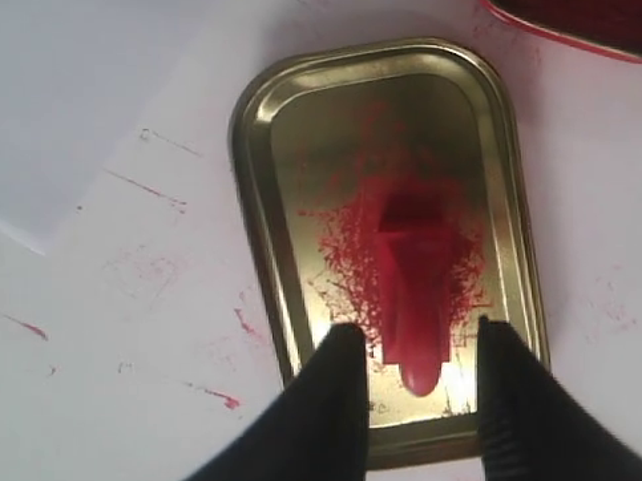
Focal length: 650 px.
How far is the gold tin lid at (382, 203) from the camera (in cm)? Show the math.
Actual size: about 13.6 cm
Edges: (359, 47), (423, 465)
Size in the image = sqrt((423 - 359)^2 + (465 - 47)^2) = 423 px
Depth = focal length * actual size / size in the image = 650 * 13.6 / 423 = 20.9 cm
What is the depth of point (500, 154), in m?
0.20
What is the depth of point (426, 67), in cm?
19.3
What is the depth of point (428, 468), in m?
0.23
